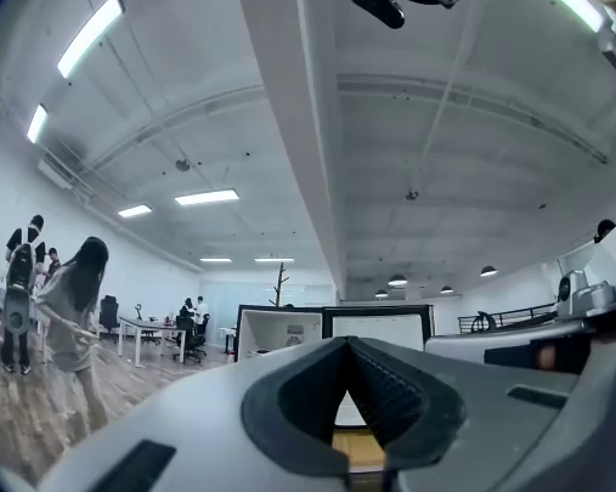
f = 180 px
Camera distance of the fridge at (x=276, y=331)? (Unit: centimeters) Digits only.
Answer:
92.1
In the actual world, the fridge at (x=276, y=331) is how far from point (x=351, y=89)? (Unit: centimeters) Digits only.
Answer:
233.6
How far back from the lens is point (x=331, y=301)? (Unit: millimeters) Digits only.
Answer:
5679
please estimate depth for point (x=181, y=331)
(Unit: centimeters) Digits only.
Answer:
337.2
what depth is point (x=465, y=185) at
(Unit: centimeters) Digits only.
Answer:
268.1
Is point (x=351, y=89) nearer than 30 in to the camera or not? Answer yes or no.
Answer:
no
